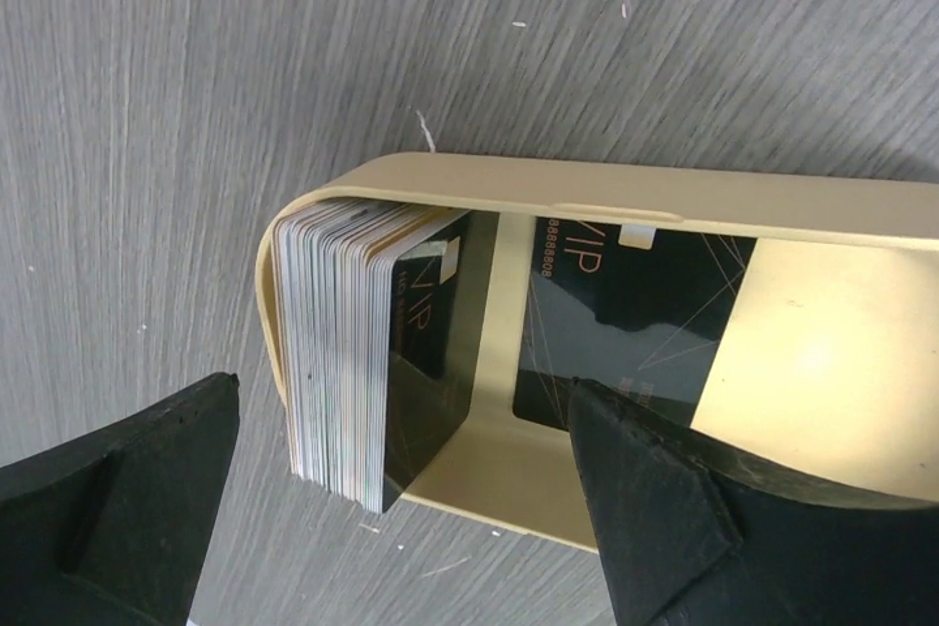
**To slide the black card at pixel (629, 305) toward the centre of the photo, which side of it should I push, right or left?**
right

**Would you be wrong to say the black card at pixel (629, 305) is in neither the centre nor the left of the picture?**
no

